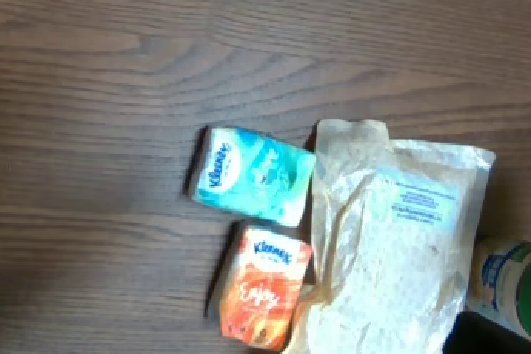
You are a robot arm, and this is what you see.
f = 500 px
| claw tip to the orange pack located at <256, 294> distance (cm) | 24.6 |
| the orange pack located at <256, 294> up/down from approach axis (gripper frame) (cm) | down 15.6 |
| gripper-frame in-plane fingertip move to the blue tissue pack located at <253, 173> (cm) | right 3.1, down 8.1 |
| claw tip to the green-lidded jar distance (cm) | 32.1 |
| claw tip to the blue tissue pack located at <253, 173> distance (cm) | 23.6 |
